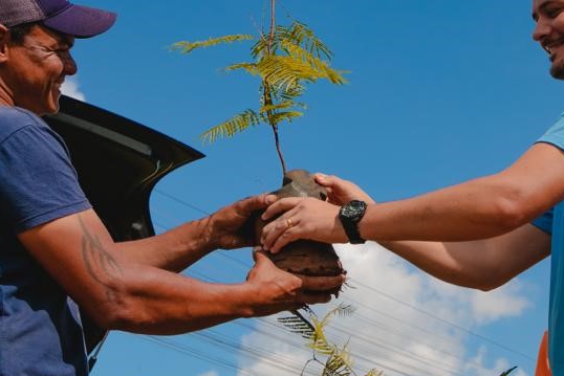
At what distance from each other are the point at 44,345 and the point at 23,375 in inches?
3.5

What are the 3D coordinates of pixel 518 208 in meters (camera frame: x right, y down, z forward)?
(0.59, 0.05, 2.46)

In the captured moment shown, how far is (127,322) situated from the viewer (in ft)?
7.70

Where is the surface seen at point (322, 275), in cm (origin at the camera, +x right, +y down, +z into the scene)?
(13, 28, 317)

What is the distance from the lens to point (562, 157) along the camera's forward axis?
8.07 feet

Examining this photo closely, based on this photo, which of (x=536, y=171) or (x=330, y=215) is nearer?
(x=536, y=171)

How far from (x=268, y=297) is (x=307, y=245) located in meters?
0.44

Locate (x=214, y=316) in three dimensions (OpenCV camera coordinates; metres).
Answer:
(-0.16, 0.31, 2.48)

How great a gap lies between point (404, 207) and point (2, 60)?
114 cm

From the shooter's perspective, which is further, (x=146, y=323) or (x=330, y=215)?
(x=330, y=215)

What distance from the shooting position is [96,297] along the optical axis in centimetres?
231

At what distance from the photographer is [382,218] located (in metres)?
2.88

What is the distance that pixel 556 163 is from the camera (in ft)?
8.06

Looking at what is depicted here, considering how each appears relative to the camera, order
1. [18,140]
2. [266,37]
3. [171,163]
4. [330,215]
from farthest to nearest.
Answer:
1. [171,163]
2. [266,37]
3. [330,215]
4. [18,140]

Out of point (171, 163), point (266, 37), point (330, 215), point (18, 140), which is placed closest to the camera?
point (18, 140)

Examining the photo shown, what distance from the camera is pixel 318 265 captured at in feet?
10.4

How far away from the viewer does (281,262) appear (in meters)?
3.12

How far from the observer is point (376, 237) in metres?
2.95

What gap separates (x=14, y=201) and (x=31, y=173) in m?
0.08

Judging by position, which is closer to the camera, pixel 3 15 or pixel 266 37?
pixel 3 15

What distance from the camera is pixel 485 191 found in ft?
8.23

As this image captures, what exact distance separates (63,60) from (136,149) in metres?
4.77

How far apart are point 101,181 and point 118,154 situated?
1.09 ft
